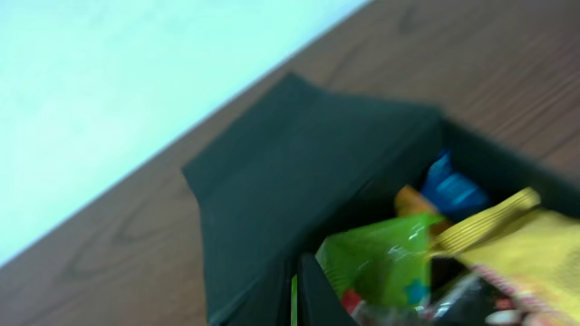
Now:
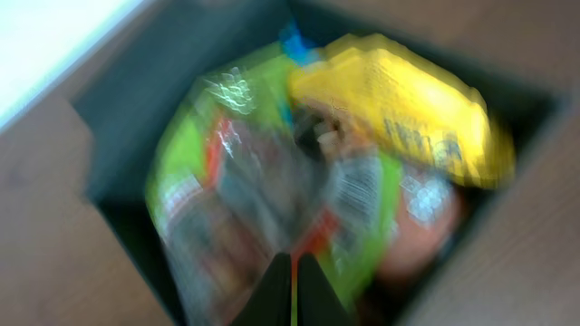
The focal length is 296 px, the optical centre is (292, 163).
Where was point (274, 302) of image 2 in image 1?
on the gripper
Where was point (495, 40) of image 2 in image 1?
out of view
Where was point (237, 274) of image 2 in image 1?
out of view
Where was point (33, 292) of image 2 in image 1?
out of view
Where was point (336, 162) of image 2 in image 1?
out of view
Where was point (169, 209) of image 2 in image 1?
out of view
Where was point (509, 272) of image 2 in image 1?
out of view
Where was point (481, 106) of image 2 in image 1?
out of view
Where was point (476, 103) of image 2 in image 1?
out of view
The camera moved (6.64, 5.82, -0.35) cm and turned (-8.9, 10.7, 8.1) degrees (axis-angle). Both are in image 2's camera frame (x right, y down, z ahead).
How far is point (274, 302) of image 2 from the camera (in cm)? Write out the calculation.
In image 1: it moves with the camera, so can't triangulate
Depth by eye ≈ 6.2 cm
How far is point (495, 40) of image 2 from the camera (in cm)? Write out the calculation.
In image 1: out of view, so can't triangulate
Depth by eye ≈ 21.6 cm
